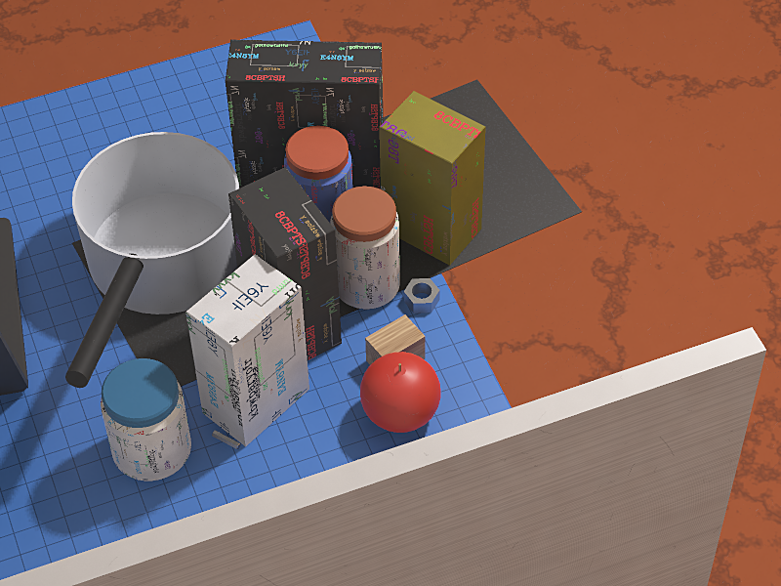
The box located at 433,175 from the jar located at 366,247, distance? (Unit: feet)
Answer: 0.3 feet.
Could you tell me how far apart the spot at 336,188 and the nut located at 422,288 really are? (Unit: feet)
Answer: 0.5 feet.
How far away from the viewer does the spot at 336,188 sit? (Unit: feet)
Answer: 6.1 feet.
